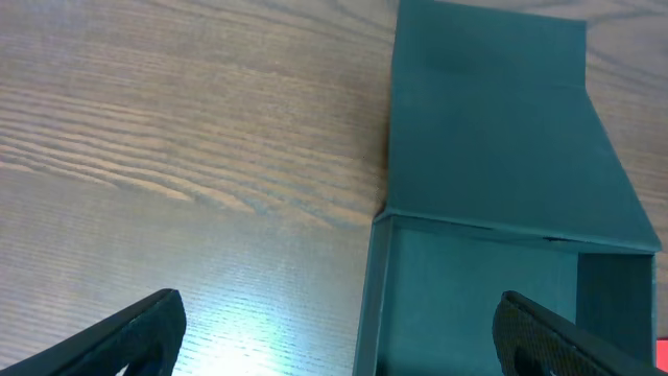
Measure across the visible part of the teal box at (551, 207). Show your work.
Actual span: about 20.0 cm
Edge pixels: (388, 187), (647, 219)
Span in the image = sqrt((647 - 388)^2 + (219 - 187)^2) = 261 px
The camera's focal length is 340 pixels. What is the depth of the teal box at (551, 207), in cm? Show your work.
Distance = focal length * actual span / span in the image = 340 * 20.0 / 261 = 26.1 cm
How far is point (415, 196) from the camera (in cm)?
25.2
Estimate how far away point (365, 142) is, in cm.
33.6
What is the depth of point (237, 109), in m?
0.339
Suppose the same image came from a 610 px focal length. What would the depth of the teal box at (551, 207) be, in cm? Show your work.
Distance = focal length * actual span / span in the image = 610 * 20.0 / 261 = 46.7 cm
